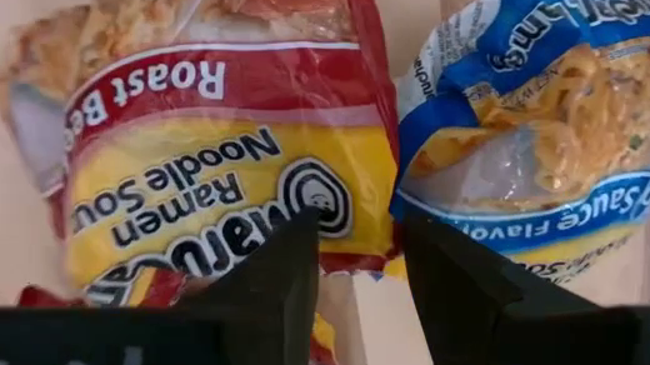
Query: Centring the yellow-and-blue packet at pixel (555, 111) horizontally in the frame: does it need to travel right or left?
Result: left
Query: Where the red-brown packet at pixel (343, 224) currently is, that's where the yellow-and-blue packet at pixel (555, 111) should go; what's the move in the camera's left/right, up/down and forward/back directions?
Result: left: 0.054 m / down: 0.027 m / back: 0.005 m
